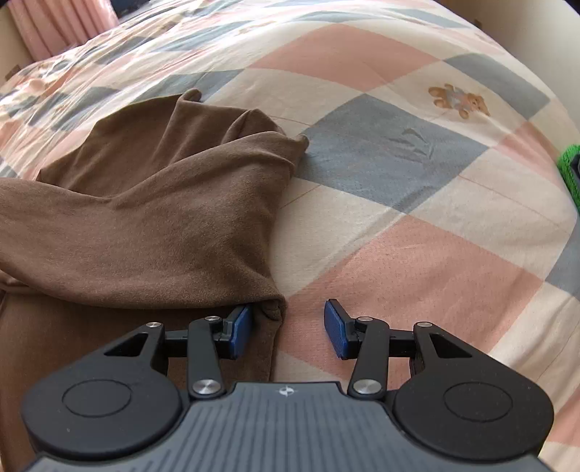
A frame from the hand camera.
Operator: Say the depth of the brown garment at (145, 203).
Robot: approx. 19.7 centimeters
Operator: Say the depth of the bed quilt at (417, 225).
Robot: approx. 18.4 centimeters
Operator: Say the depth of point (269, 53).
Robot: approx. 26.5 centimeters
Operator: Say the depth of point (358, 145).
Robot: approx. 22.1 centimeters
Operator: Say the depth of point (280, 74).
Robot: approx. 25.2 centimeters
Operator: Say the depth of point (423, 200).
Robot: approx. 19.3 centimeters
